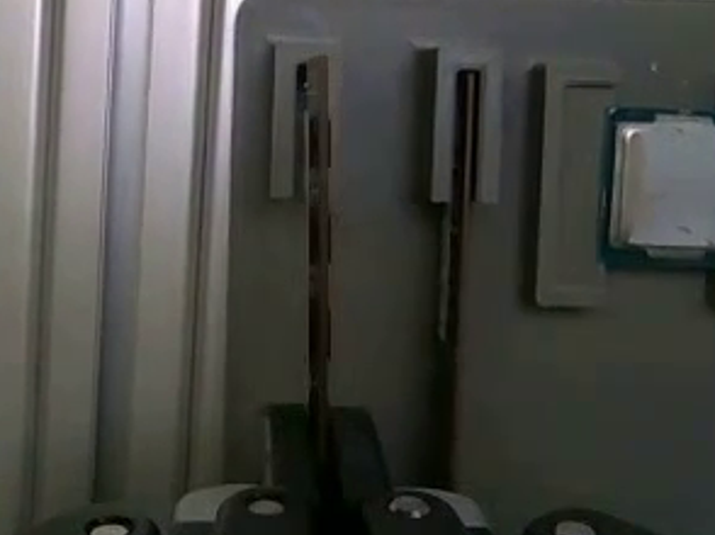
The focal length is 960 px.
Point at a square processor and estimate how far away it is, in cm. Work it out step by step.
Location: (679, 166)
Endpoints: (674, 266), (682, 113)
Size in pixels = sqrt((682 - 674)^2 + (266 - 113)^2) = 153 px
Actual size: about 3.7 cm
Distance = focal length * actual size / size in pixels = 960 * 3.7 / 153 = 23.2 cm
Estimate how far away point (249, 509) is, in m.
0.12
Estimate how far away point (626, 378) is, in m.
0.24
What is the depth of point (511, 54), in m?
0.23
